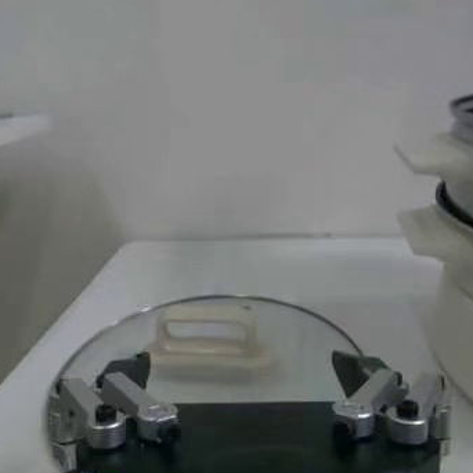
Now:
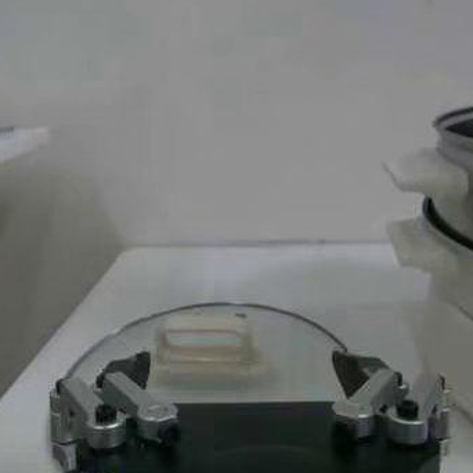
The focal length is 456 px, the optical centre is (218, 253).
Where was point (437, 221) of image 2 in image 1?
[452, 208]
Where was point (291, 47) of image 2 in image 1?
[297, 34]
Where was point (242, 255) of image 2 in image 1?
[245, 247]
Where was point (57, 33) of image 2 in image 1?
[58, 19]
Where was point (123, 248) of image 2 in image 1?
[125, 239]
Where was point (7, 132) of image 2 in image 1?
[6, 118]
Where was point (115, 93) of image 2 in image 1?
[117, 81]
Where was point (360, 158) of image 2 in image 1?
[367, 149]
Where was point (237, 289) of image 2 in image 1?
[240, 282]
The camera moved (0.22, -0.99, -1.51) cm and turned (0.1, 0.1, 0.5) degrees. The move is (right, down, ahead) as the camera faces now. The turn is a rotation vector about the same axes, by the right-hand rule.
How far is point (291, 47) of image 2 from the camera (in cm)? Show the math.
In image 1: (297, 34)
Lens distortion: small
Corrected for the turn = (297, 34) rotated by (-0.1, -0.1, -0.5) degrees = (294, 34)
Disparity in y = 34 - 47 = -13 px
Pixels from centre = 34 - 253 = -219 px
Depth = (focal length * move down - pixels from centre * move ahead) / disparity = (456 * (-0.99) - (-219) * (-1.51)) / (-13) = (-451.44 - 330.69) / (-13) = -782.13 / (-13) = 60.2 cm
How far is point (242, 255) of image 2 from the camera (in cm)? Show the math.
In image 1: (245, 247)
Lens distortion: small
Corrected for the turn = (245, 247) rotated by (-0.1, -0.1, -0.5) degrees = (244, 248)
Disparity in y = 248 - 255 = -7 px, too small to triangulate
Estimated depth ≈ 68.6 cm
